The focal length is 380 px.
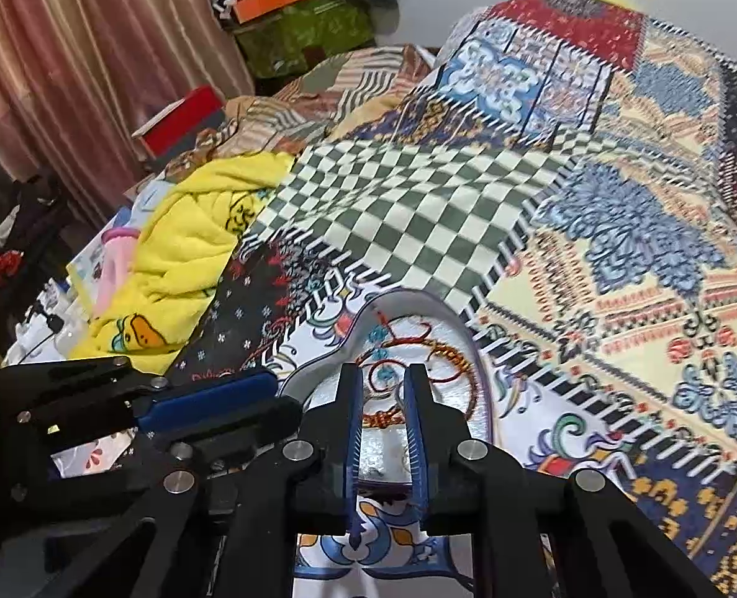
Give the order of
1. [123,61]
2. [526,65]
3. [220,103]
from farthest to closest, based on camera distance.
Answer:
1. [123,61]
2. [220,103]
3. [526,65]

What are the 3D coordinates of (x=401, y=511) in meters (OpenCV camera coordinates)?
(0.015, 0.100, 0.160)

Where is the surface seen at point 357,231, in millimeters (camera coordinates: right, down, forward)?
(-7, -43, 241)

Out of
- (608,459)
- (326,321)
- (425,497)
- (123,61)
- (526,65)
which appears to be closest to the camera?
(425,497)

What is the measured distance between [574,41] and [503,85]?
16.1cm

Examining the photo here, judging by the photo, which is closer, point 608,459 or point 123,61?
point 608,459

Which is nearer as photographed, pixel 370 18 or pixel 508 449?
pixel 508 449

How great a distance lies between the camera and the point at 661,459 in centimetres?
12.8

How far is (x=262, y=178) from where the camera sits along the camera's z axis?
0.445 m

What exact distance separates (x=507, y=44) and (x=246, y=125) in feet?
1.960

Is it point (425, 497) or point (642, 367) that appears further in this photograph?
point (642, 367)

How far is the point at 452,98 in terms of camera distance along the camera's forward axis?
40.8 centimetres

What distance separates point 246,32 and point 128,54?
0.547 meters

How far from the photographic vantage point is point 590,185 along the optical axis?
0.216 m

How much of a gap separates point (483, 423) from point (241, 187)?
1.326 feet

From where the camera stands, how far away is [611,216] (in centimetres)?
19.6

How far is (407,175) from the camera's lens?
261 mm

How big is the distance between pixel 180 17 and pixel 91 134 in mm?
647

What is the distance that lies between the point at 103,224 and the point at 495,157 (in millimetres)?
1744

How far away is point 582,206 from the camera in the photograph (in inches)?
8.01

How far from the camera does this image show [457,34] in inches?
18.93

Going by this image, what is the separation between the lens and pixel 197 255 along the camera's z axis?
0.416 m

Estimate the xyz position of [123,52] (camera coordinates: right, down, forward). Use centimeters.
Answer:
(-107.1, -104.8, 114.7)
